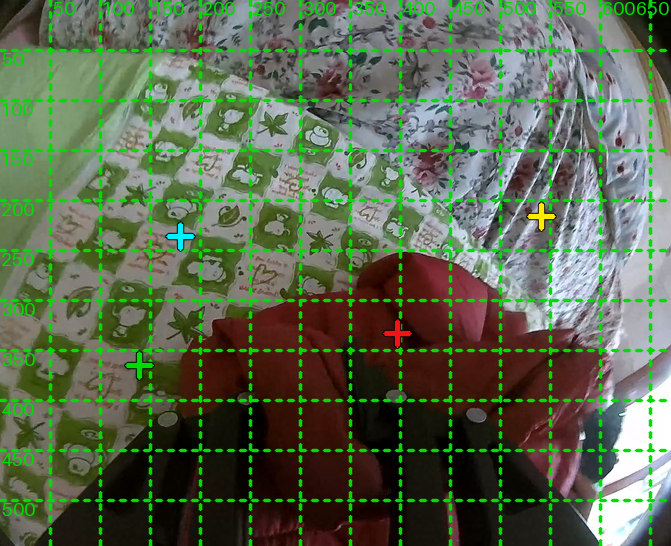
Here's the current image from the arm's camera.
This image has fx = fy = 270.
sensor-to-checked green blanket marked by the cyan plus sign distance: 17.0 cm
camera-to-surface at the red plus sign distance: 18.4 cm
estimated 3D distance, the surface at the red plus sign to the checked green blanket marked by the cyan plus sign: 17.2 cm
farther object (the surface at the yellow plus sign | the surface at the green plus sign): the surface at the yellow plus sign
